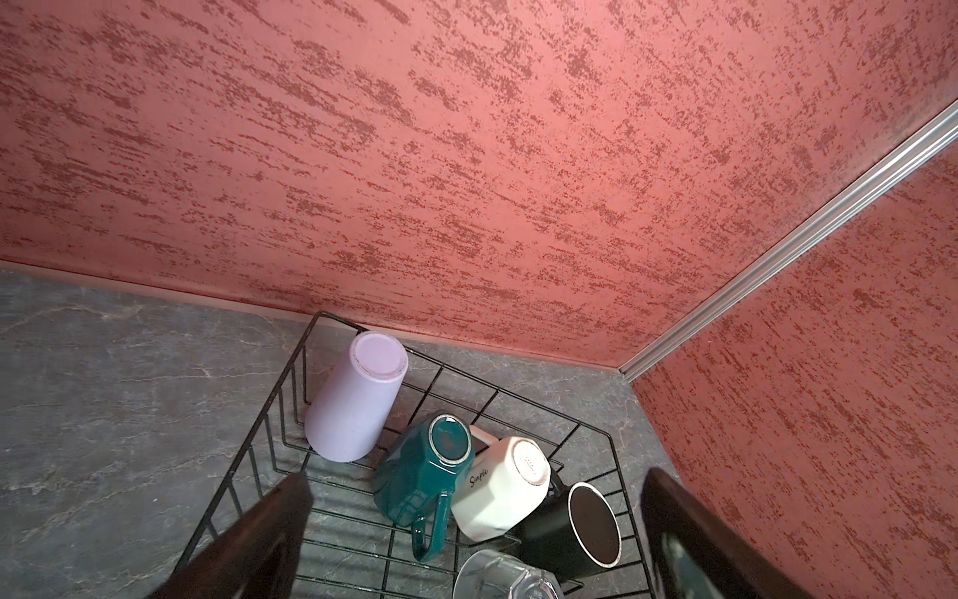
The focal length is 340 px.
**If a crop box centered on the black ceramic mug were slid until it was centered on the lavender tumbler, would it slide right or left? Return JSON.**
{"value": "left"}

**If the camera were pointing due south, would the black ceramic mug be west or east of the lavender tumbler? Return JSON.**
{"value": "west"}

